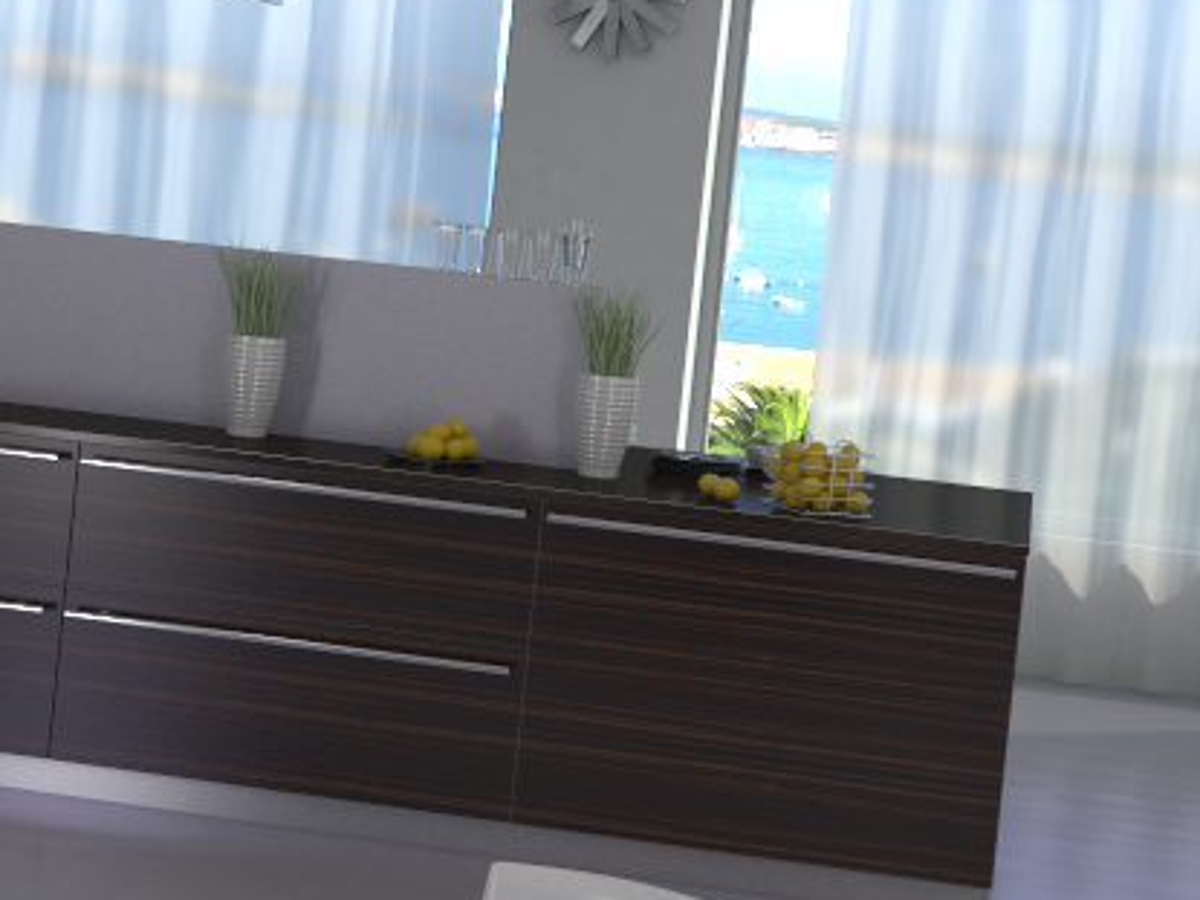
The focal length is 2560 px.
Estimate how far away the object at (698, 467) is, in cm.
645.2
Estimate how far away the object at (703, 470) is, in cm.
645.3
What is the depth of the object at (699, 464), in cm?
645.2
